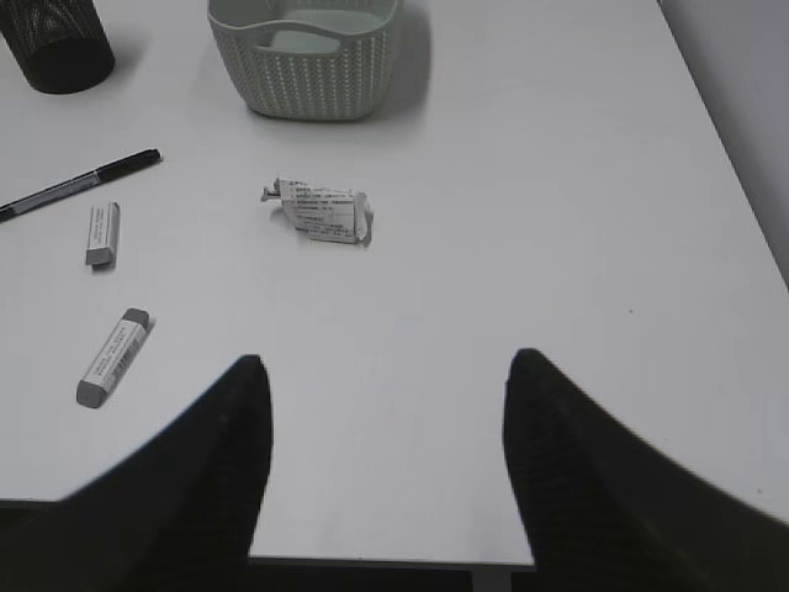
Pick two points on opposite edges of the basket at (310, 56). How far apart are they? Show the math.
Physical size ≈ 13.6 cm
Edges: (223, 61), (393, 61)
Size in pixels = 393 − 223 = 170 px
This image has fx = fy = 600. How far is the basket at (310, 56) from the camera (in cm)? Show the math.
Distance = focal length × physical size ÷ size in pixels = 600 × 13.6 ÷ 170 = 48.0 cm
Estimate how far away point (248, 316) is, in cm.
40.5
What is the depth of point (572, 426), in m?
0.089
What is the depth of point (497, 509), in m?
0.332
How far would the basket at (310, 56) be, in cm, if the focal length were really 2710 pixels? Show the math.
Distance = focal length × physical size ÷ size in pixels = 2710 × 13.6 ÷ 170 = 216.8 cm
